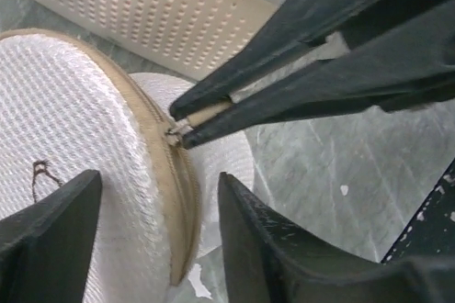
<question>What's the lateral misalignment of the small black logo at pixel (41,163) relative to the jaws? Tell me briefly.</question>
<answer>Looks like 49 mm to the left.</answer>
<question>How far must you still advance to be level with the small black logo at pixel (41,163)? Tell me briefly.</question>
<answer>About 13 mm, forward only.</answer>
